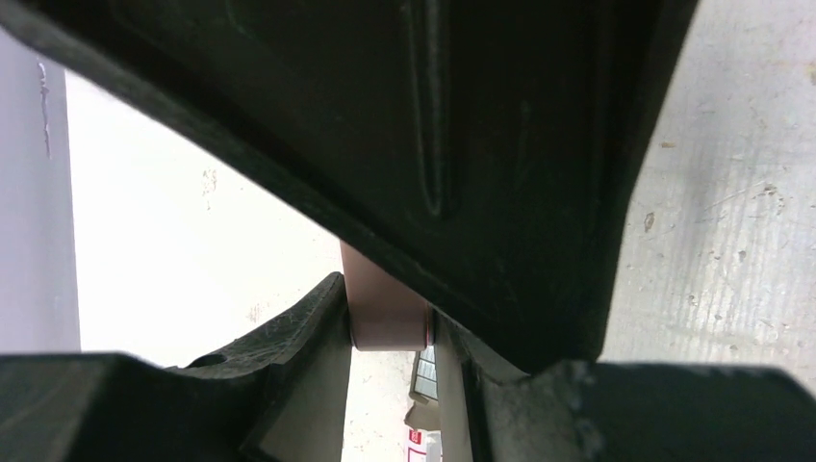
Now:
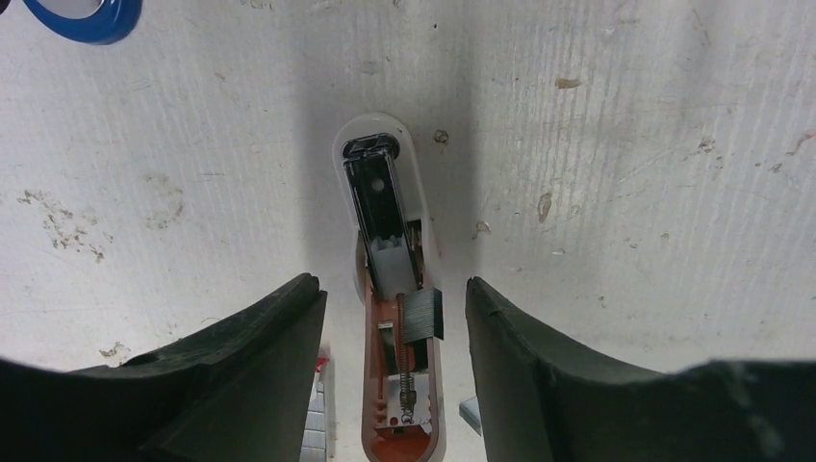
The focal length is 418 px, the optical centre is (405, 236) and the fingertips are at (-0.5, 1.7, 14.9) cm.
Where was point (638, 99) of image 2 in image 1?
[716, 157]
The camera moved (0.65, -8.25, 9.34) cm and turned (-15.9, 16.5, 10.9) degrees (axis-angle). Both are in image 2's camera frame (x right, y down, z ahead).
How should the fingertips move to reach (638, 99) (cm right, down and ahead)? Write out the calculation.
Match in image 1: (716, 157)
Lens distortion: small
Without the rotation = (716, 157) rotated by (15.9, -16.5, -10.9) degrees = (551, 3)
Shift in y = 3 − 99 = -96 px
Pixels from centre = 3 − 236 = -233 px
Depth = (focal length × move down − pixels from centre × move ahead) ÷ shift = (418 × (-8.25) − (-233) × 9.34) ÷ (-96) = (-3448.5 − (-2176.22)) ÷ (-96) = -1272.28 ÷ (-96) = 13.3 cm
Right of the camera = (x − centre x) × depth ÷ focal length = (638 − 405) × 13.3 ÷ 418 = 7.4 cm
Down from the camera = (y − centre y) × depth ÷ focal length = (99 − 236) × 13.3 ÷ 418 = -4.4 cm
Offset = (right, down, depth) − fingertips = (7.4, -4.4, 13.3) − (-0.5, 1.7, 14.9) = (7.9, -6.1, -1.6) cm
Between the fingers? no
